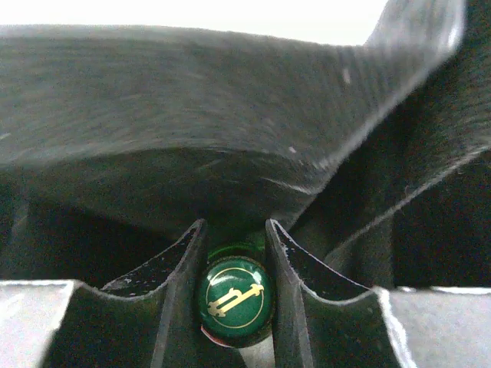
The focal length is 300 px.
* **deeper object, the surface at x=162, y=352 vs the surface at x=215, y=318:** the surface at x=215, y=318
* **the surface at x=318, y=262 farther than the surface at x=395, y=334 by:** 5.9 cm
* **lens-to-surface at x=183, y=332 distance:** 8.6 cm
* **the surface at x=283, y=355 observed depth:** 9.6 cm
